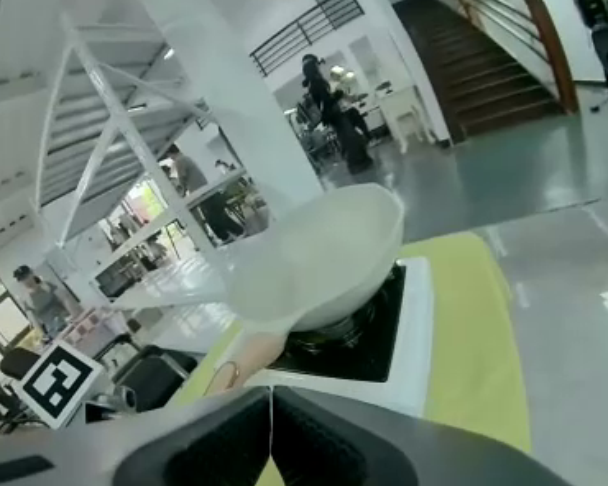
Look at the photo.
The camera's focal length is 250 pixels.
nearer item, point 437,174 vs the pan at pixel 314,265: The pan at pixel 314,265
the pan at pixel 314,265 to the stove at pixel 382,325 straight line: 19.1 cm
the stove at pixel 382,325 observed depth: 32.2 cm
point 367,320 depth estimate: 34.3 cm
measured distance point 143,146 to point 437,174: 224.9 cm
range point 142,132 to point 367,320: 131.5 cm
